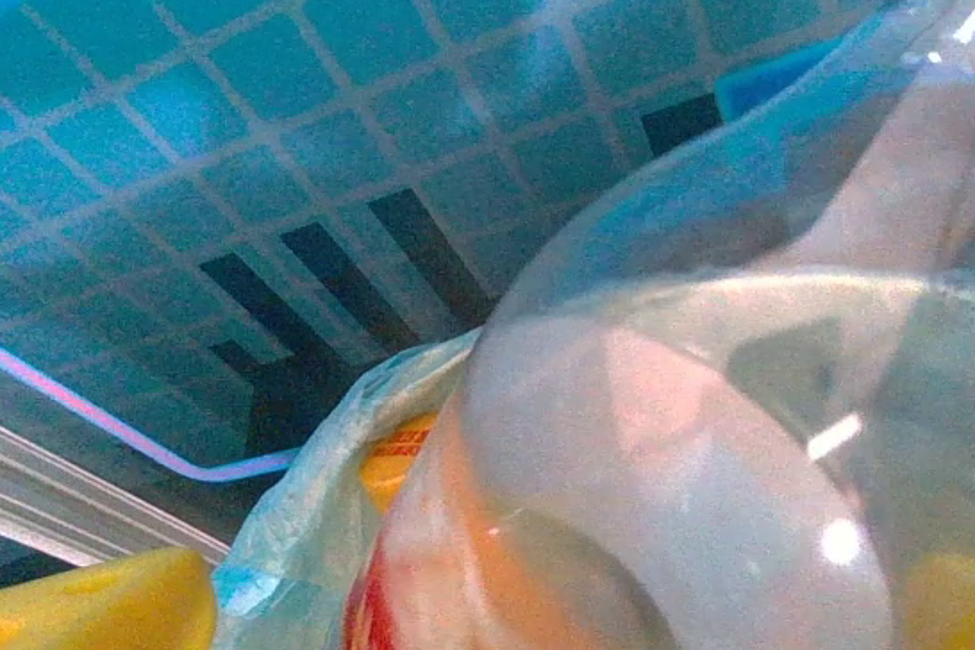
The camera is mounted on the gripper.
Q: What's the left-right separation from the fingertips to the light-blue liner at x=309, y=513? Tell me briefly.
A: 5.7 cm to the left or so.
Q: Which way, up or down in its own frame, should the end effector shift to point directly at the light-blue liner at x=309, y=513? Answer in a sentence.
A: It's down in the gripper's frame.
